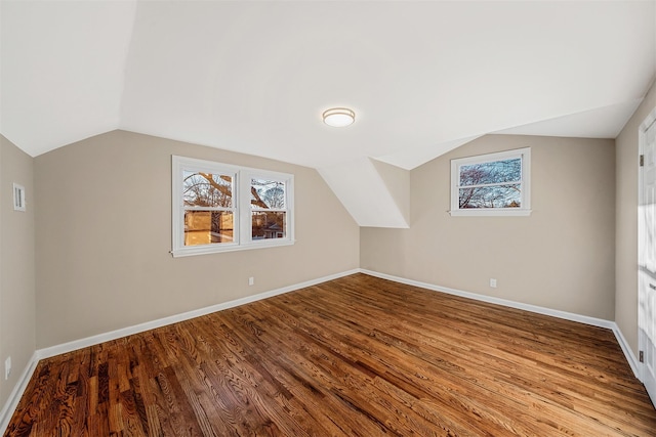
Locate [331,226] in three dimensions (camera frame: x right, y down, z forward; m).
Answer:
(0.07, 0.17, 5.07)

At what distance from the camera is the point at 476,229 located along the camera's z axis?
12.9 feet

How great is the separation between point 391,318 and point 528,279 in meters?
2.04

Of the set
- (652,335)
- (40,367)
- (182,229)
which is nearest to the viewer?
(652,335)

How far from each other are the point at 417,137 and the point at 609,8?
1781mm

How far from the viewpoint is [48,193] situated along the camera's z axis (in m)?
2.33

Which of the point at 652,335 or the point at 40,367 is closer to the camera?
the point at 652,335

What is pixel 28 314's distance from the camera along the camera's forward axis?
211cm

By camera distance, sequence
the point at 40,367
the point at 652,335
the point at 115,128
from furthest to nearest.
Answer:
the point at 115,128 → the point at 40,367 → the point at 652,335

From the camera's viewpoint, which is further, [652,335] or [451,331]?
[451,331]

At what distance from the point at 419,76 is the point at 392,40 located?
1.43ft

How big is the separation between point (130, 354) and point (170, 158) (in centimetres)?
217

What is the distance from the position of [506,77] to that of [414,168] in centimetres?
282

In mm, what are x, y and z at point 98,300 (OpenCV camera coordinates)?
(-2402, 860, 2580)

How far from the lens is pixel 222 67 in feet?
5.82

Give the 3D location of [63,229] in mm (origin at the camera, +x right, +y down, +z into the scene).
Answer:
(-2587, 110, 2402)

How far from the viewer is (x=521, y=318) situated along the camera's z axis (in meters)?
3.20

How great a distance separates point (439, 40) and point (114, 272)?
3637 millimetres

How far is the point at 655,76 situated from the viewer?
1638mm

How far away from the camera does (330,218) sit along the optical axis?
504 centimetres

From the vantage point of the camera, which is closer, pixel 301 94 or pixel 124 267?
pixel 301 94

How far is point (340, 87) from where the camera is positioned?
203 centimetres

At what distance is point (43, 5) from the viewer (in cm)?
91
